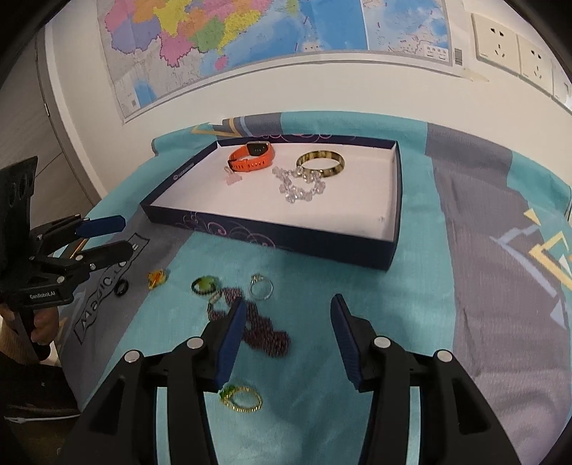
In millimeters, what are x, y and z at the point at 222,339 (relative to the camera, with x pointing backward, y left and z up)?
(-81, 26, -37)

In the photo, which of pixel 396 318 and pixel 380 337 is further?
pixel 396 318

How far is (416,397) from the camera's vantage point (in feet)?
0.29

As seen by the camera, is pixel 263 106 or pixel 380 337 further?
pixel 263 106

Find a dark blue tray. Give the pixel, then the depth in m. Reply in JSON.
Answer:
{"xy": [271, 237], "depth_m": 0.177}

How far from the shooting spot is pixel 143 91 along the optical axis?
408 millimetres

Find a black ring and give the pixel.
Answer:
(121,286)

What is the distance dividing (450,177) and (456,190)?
0.03m

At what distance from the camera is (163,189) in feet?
0.89

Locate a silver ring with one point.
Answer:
(260, 288)

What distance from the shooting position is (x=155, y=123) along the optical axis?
488 mm

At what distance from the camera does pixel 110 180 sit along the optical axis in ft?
2.97

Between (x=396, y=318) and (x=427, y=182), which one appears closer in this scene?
(x=396, y=318)

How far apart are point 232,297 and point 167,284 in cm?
7.5

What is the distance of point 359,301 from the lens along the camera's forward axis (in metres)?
0.14

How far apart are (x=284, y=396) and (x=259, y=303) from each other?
6.9 cm

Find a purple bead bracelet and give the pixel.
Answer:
[264,332]

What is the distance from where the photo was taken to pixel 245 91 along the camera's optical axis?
34.7cm

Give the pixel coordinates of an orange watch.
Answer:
(252, 155)

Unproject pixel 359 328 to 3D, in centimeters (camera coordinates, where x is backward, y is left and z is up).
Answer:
(-8.6, -3.1, -3.5)

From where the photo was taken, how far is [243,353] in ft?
0.43

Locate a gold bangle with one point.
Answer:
(321,163)

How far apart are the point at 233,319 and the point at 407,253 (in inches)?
5.54
